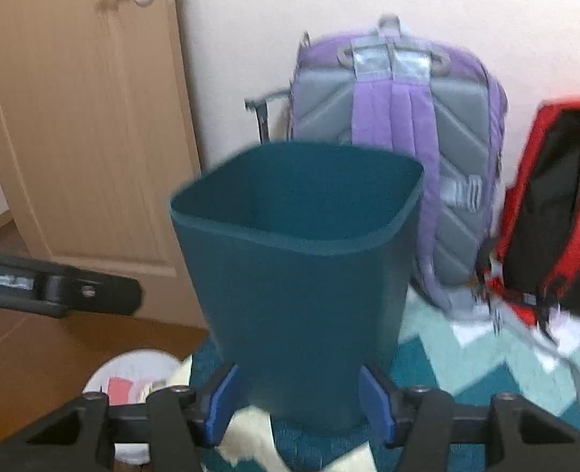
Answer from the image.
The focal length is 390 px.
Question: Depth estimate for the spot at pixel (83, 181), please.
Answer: 97.2 cm

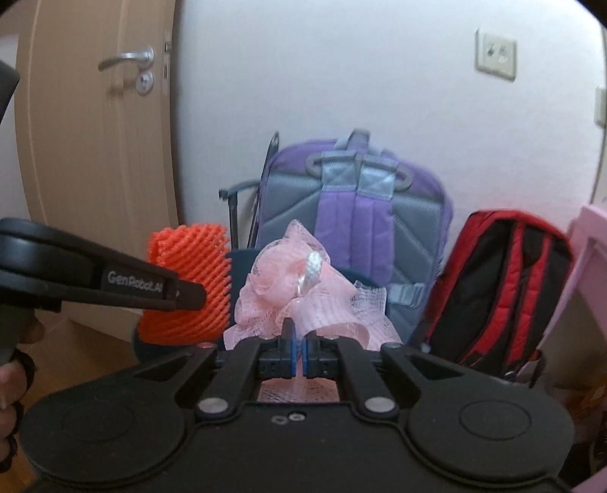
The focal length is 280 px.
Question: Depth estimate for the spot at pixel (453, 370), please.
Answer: 6.8 cm

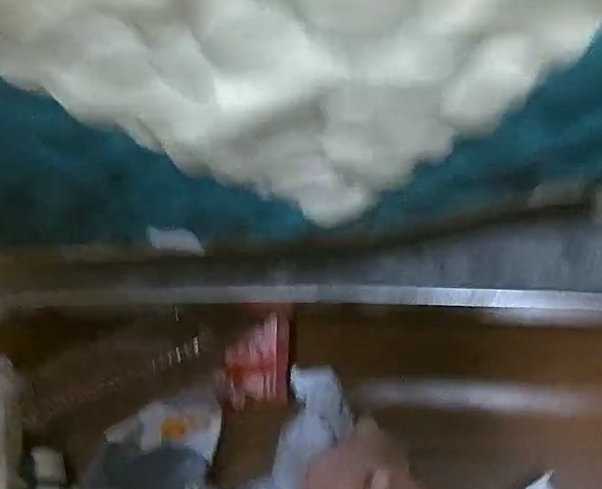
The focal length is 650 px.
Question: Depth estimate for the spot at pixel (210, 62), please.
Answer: 14.2 cm

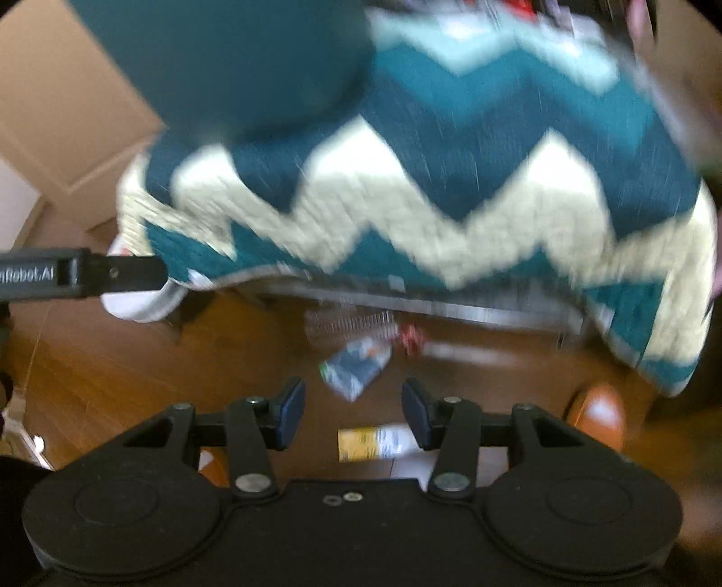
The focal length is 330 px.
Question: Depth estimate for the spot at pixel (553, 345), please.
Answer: 49.1 cm

